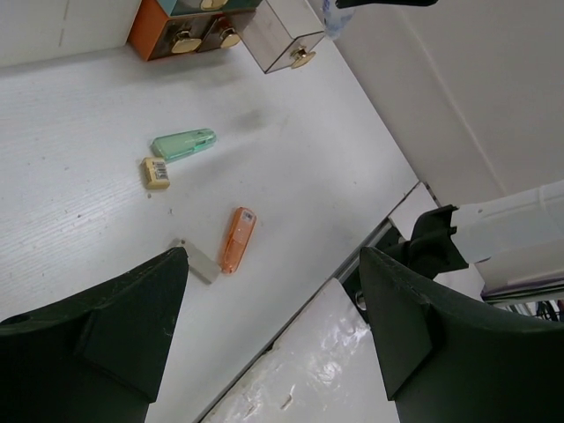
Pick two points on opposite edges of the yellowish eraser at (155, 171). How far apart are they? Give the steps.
Actual size: about 3.3 cm
Opposite edges: (152, 158), (159, 188)
Apparent size = sqrt((159 - 152)^2 + (188 - 158)^2) = 31 px
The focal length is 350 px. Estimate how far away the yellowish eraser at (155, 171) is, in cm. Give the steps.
Depth = focal length * actual size / apparent size = 350 * 3.3 / 31 = 37.3 cm
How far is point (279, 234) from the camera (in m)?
0.459
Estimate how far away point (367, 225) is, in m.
0.591
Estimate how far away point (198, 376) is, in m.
0.331
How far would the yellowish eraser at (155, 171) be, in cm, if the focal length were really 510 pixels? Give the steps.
Depth = focal length * actual size / apparent size = 510 * 3.3 / 31 = 54.3 cm
